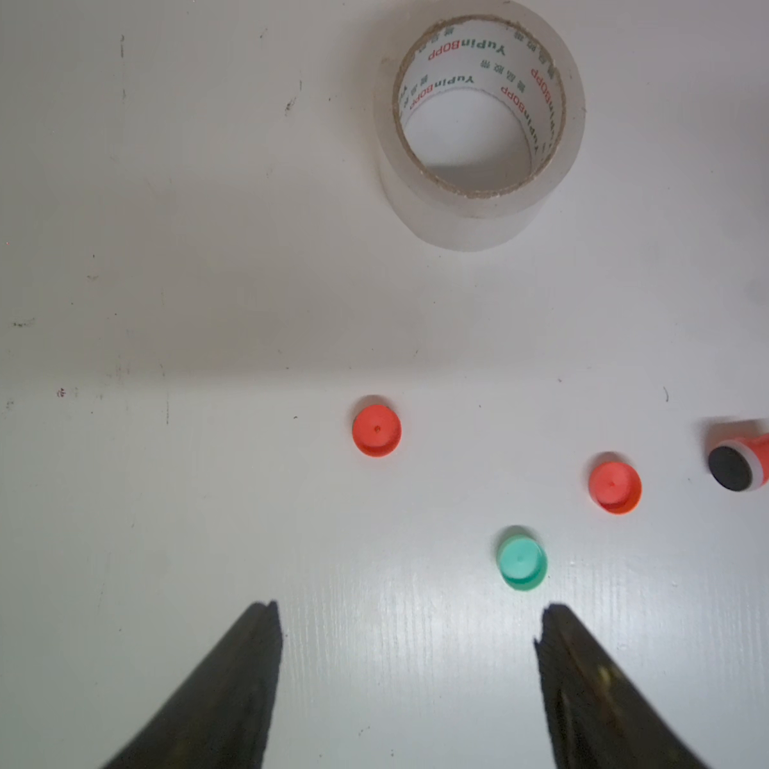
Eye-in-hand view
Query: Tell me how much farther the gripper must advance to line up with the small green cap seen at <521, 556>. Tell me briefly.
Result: Close to 4.2 inches.
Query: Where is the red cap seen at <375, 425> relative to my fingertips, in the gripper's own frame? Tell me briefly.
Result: Go 0.7 inches left, 1.4 inches down and 5.4 inches forward.
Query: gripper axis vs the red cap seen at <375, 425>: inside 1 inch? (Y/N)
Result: N
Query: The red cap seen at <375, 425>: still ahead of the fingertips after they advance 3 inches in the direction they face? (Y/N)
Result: Y
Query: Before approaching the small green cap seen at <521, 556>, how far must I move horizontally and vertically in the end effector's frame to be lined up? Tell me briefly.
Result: You'd move 2.4 inches right and 3.8 inches down.
